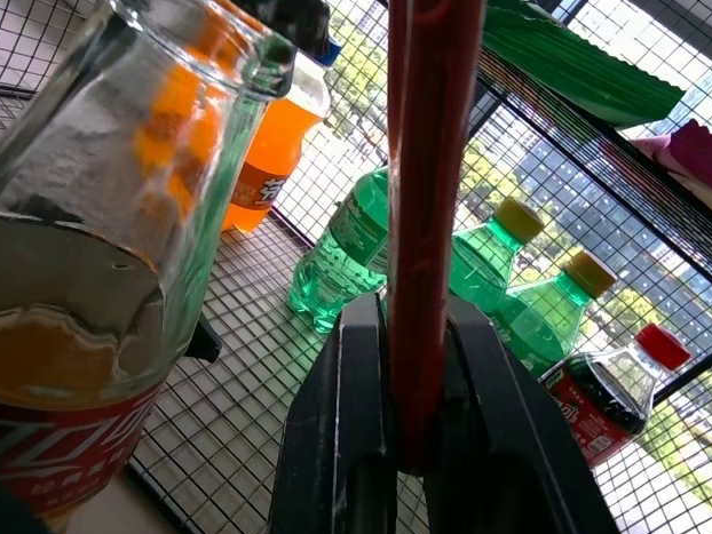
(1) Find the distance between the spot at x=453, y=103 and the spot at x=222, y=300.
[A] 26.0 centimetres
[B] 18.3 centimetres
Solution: A
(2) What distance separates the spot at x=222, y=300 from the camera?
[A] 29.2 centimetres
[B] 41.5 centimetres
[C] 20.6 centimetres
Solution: A
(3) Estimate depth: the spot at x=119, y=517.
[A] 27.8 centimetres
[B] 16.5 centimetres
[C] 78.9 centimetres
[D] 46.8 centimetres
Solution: B
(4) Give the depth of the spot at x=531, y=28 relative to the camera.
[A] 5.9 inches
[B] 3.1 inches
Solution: A
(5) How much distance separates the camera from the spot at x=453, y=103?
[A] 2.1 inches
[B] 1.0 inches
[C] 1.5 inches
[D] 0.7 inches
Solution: A
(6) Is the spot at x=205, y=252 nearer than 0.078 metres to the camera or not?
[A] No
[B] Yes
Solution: A
